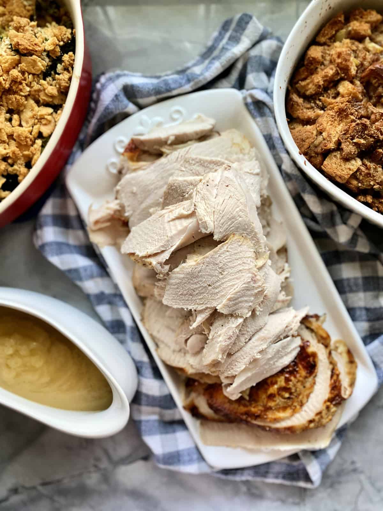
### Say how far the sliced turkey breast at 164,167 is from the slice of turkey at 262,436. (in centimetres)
~29.2 cm.

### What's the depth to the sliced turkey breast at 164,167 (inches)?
~27.3 in.

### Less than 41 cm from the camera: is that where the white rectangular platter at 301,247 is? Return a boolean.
False

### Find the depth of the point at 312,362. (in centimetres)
~70.0 cm.

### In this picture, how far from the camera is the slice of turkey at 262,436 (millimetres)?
~716 mm.

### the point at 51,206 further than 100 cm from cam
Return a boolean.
False

